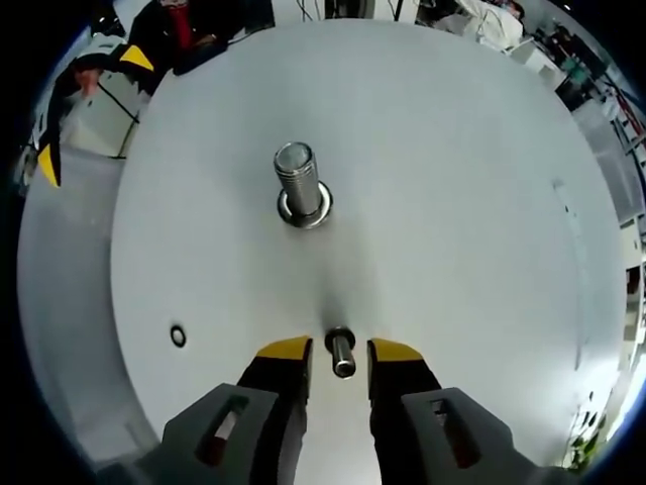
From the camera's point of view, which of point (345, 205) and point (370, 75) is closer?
point (345, 205)

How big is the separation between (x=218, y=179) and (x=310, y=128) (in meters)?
0.091

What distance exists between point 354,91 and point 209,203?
7.05 inches

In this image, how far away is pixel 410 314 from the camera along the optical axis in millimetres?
135

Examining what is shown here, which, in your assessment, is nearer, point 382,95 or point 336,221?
point 336,221

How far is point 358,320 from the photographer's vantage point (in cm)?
13.5

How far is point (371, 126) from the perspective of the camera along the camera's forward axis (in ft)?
0.547

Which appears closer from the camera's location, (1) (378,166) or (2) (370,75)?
(1) (378,166)

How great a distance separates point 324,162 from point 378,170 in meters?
0.042

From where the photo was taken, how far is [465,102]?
0.180 meters

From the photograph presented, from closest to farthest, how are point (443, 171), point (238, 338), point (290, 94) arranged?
point (238, 338) → point (443, 171) → point (290, 94)

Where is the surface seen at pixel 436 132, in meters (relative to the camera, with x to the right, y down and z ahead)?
(0.102, -0.111, 0.166)

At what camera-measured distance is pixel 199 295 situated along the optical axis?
0.139 metres

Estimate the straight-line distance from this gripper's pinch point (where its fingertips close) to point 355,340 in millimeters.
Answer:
14

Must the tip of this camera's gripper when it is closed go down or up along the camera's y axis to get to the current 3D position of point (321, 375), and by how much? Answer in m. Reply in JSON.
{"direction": "down", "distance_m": 0.025}

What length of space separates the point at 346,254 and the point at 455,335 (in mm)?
104

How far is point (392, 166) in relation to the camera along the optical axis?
0.158 m

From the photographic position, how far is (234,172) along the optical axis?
159 mm

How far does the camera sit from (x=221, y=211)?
0.152 metres

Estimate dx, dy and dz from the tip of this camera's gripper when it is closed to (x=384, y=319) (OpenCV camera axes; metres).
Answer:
(0.032, -0.014, 0.009)

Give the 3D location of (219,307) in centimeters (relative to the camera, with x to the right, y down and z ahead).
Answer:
(-8.1, 4.4, 13.7)

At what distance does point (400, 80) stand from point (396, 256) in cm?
21.0

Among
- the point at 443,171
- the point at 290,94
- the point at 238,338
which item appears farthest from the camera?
the point at 290,94

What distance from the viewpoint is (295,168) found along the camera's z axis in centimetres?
8.6

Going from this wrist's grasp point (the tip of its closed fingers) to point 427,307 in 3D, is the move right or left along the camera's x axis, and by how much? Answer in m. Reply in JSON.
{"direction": "right", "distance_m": 0.064}

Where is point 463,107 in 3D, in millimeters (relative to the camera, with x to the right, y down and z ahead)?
(160, -168, 177)

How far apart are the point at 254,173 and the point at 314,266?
0.090m
